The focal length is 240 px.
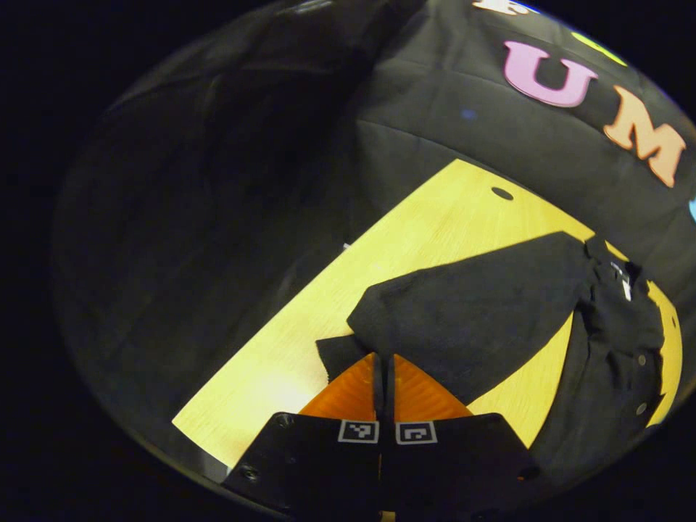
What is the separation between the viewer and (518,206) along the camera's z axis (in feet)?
1.08

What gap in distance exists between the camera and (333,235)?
89.3cm

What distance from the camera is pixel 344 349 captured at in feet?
0.42

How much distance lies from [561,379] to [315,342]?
0.20 m

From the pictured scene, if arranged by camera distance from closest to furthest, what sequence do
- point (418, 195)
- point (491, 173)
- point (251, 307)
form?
point (418, 195) < point (491, 173) < point (251, 307)

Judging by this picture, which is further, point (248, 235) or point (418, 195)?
point (248, 235)

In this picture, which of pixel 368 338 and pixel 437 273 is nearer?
pixel 368 338

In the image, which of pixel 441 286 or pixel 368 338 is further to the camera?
pixel 441 286

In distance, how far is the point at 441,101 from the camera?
0.51 m

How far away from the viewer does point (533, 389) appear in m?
0.10

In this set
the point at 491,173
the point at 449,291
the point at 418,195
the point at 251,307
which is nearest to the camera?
the point at 449,291

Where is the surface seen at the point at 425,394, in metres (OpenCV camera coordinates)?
(0.032, 0.068, 0.082)

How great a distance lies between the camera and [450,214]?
258 mm

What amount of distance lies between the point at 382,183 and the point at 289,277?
1.697ft

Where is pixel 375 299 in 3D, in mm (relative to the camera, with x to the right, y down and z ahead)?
(18, 30, 157)

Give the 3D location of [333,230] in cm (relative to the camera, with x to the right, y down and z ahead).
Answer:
(-5.7, -13.4, 88.1)

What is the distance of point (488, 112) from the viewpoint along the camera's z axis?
44.8 cm

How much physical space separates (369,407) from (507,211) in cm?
37.6

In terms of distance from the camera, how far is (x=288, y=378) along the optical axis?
0.11m

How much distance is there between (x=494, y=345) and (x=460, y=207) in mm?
217

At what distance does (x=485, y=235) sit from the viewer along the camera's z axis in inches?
9.24

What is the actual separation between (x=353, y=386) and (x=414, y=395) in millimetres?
29

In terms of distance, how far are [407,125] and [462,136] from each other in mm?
191
